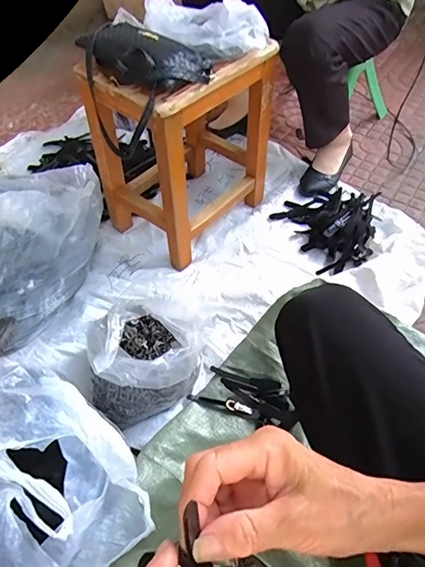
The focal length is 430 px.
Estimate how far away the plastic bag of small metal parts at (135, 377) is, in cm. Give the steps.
Endpoints: (135, 298), (135, 425)
Physical size ~ 21.9 cm
Size in pixels = 425 - 298 = 127 px
Distance from the camera = focal length * physical size / size in pixels = 430 * 21.9 / 127 = 74.1 cm
